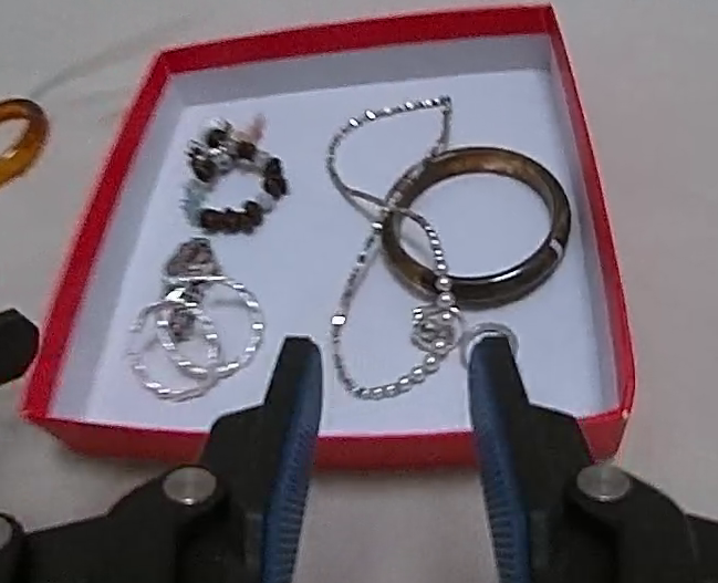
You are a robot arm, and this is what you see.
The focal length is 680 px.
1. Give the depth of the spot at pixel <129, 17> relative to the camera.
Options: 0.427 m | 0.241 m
0.427 m
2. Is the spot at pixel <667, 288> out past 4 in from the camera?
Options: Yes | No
Yes
